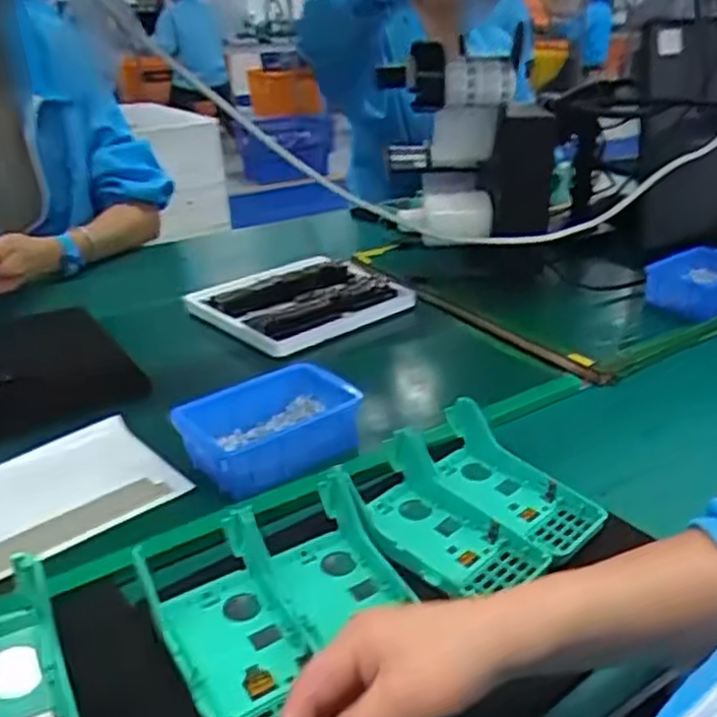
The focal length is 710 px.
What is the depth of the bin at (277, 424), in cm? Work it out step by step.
Edge pixels: (188, 457), (362, 393)
Real span ≈ 16.7 cm
Span in pixels = sqrt((362 - 188)^2 + (457 - 393)^2) = 185 px
Distance = focal length * real span / span in pixels = 710 * 16.7 / 185 = 64.1 cm
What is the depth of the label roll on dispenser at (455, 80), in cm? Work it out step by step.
Edge pixels: (378, 67), (514, 95)
Real span ≈ 16.8 cm
Span in pixels = sqrt((514 - 378)^2 + (95 - 67)^2) = 139 px
Distance = focal length * real span / span in pixels = 710 * 16.8 / 139 = 85.8 cm
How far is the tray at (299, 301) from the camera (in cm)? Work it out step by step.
Edge pixels: (183, 298), (415, 301)
Real span ≈ 30.5 cm
Span in pixels = sqrt((415 - 183)^2 + (301 - 298)^2) = 232 px
Distance = focal length * real span / span in pixels = 710 * 30.5 / 232 = 93.3 cm
